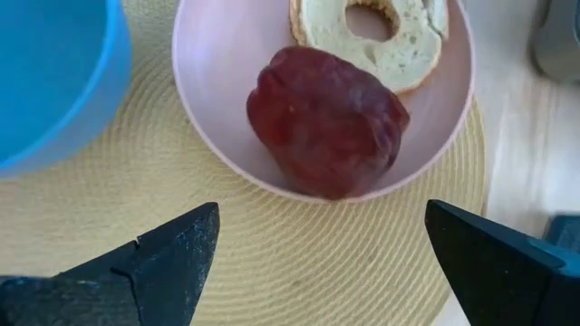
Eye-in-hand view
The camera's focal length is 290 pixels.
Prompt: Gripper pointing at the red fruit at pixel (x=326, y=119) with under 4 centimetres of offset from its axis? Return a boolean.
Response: True

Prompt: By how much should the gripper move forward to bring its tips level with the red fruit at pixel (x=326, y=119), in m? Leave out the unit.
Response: 0.026

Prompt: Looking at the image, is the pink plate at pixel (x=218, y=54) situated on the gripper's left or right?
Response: left

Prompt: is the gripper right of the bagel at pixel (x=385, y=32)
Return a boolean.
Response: False

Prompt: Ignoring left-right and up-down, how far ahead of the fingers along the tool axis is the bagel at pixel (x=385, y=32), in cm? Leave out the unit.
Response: 12.5

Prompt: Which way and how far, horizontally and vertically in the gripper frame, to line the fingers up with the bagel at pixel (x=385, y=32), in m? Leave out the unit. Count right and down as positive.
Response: (0.052, -0.070)

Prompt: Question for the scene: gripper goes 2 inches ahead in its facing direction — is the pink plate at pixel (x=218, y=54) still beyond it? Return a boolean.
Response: True

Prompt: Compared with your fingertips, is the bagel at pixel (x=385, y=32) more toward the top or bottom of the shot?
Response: Top

